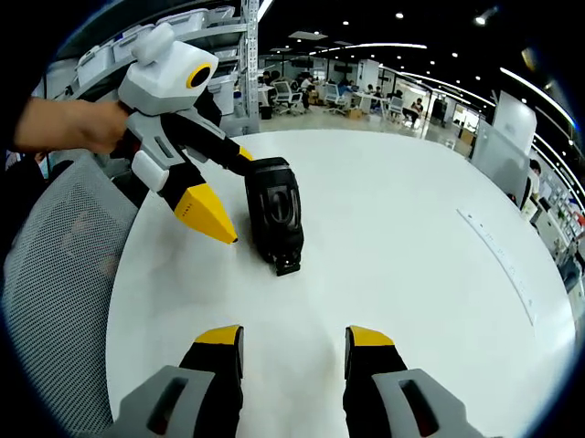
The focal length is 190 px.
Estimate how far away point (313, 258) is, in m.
0.201
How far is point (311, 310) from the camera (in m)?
0.161
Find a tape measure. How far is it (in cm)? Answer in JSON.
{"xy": [275, 214], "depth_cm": 16.3}
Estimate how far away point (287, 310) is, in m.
0.160
